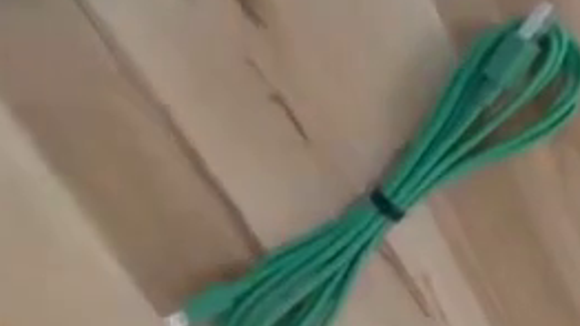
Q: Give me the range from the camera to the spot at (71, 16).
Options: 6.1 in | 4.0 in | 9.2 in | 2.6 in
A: 9.2 in
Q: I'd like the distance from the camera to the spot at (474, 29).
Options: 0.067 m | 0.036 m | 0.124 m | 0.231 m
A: 0.231 m
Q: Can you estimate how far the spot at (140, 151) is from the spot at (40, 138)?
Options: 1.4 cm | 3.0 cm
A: 3.0 cm
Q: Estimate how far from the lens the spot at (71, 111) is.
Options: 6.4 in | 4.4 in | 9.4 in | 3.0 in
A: 9.4 in
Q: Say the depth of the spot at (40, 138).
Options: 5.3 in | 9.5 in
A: 9.5 in
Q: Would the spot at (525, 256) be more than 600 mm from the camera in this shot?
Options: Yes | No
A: No
